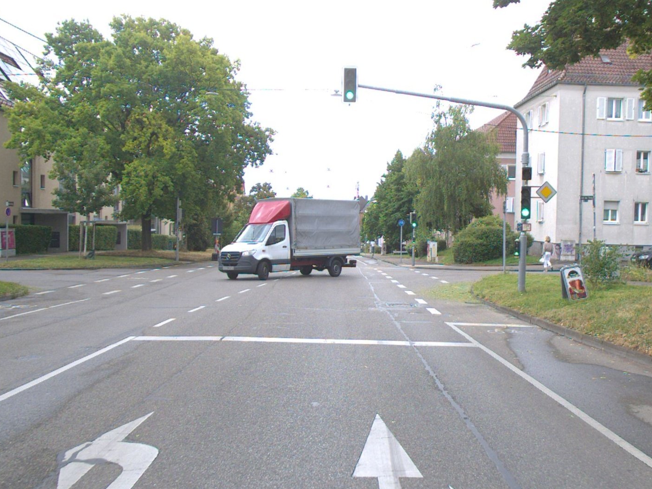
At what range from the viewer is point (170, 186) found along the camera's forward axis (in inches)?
1821

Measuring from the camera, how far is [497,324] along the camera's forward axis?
15617 millimetres

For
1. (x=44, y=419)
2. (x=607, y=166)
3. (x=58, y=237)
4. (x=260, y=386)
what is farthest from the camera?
(x=58, y=237)

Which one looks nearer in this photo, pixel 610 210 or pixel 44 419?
pixel 44 419

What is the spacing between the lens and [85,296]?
21552 mm

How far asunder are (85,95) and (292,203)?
65.8 feet

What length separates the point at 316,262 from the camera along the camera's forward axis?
106 ft

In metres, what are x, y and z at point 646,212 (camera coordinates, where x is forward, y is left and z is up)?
(43.66, -19.16, 1.82)

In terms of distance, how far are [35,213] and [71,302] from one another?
3413 centimetres

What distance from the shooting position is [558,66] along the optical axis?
1073 centimetres

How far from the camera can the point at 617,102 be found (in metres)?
43.8

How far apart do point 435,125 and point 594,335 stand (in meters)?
43.5

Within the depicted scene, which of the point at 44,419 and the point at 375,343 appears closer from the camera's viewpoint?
the point at 44,419

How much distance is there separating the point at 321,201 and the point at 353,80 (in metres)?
11.9

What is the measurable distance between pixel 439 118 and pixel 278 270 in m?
28.2

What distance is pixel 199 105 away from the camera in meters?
43.2

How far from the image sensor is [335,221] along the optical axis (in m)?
32.5

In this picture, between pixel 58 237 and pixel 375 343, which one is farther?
pixel 58 237

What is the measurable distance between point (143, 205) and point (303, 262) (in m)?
20.1

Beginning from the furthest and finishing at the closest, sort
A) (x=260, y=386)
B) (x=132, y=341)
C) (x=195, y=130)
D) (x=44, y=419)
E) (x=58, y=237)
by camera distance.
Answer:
(x=58, y=237) > (x=195, y=130) > (x=132, y=341) > (x=260, y=386) > (x=44, y=419)

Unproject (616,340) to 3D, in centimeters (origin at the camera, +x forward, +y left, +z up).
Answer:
(1191, -473, -148)

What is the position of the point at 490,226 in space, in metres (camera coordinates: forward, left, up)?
(44.55, -9.91, 1.05)

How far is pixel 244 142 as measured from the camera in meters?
49.9
